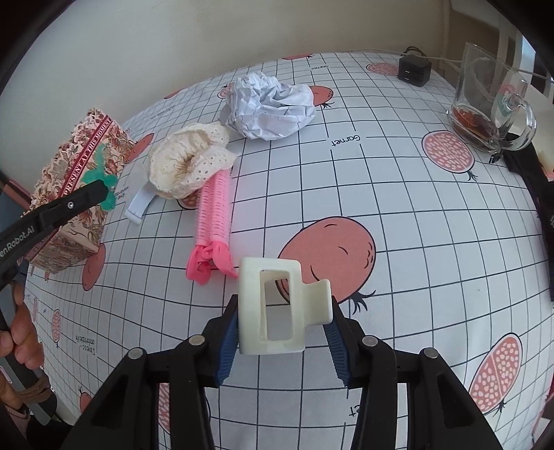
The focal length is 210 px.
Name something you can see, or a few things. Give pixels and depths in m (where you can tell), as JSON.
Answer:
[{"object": "glass mug", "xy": [485, 104]}, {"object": "pink hair roller", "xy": [213, 208], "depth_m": 0.154}, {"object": "black charger", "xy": [414, 71]}, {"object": "white band", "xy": [139, 204]}, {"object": "cream lace scrunchie", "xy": [187, 163]}, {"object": "green clip", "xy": [94, 173]}]

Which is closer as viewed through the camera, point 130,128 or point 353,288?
point 353,288

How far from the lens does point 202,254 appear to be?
0.462 feet

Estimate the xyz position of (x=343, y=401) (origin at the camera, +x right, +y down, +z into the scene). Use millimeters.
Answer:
(41, 100, 103)

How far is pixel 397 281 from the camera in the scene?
125mm

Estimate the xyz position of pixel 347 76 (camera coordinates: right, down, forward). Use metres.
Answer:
(0.102, -0.255, 0.236)

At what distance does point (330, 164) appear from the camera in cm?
17.3

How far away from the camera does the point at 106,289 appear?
0.599ft

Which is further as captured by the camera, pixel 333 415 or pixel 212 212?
pixel 212 212

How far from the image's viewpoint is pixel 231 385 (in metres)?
0.12

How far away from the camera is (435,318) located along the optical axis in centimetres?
10.8

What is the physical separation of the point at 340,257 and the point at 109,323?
24.1cm

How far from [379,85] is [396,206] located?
213 millimetres

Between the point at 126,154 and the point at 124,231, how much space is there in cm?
18.4

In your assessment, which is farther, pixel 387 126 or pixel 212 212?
pixel 387 126

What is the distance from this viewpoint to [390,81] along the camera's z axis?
21.5cm

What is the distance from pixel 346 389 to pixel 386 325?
0.05 metres

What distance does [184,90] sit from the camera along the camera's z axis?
35.4cm
